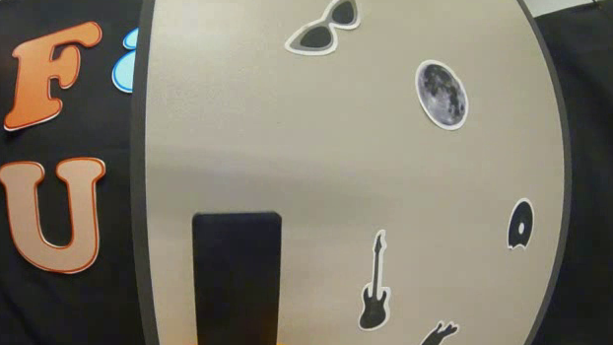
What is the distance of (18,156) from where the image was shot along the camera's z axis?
0.52 metres

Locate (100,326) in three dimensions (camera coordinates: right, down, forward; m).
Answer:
(-0.462, 0.401, 0.546)

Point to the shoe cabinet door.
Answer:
(307, 171)

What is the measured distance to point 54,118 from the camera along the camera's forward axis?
546mm

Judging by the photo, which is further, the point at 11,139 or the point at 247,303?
the point at 11,139

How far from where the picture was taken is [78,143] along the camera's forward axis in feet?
1.83

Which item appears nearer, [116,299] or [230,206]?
[230,206]

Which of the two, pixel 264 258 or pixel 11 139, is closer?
pixel 264 258

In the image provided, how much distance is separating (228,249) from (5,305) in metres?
0.91

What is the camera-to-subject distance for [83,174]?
21.78 inches

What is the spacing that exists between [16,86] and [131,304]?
67.8 centimetres

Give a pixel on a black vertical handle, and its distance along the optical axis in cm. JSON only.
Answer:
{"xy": [237, 289], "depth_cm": 10.3}

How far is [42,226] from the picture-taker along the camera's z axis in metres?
0.53

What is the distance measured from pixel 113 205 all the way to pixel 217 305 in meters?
0.59

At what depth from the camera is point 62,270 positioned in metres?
0.53

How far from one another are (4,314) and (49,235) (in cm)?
35.1

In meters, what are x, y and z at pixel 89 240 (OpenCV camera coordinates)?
(-0.451, 0.154, 0.551)

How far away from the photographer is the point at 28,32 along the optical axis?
0.54 metres

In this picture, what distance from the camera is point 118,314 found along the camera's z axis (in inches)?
22.02
